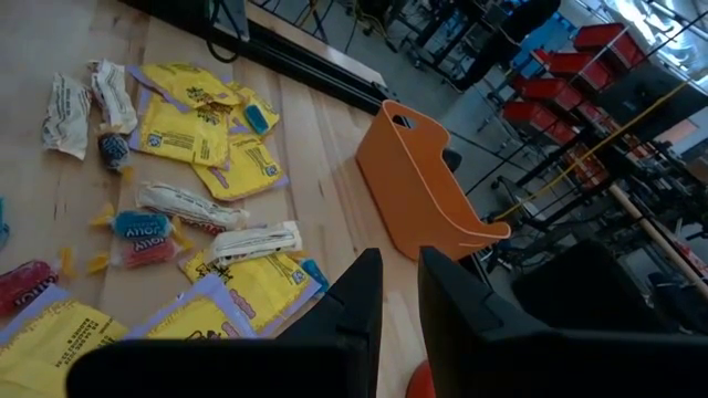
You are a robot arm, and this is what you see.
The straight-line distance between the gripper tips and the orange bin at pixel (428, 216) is 26.4 cm.
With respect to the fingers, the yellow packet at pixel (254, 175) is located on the left.
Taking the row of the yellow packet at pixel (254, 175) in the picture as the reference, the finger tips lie below it.
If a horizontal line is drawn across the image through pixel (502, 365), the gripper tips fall above it.
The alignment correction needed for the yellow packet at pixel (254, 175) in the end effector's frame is 10.6 cm left and 3.9 cm down.
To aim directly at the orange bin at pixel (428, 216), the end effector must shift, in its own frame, down.
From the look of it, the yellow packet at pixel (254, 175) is 33.2 cm from the camera.
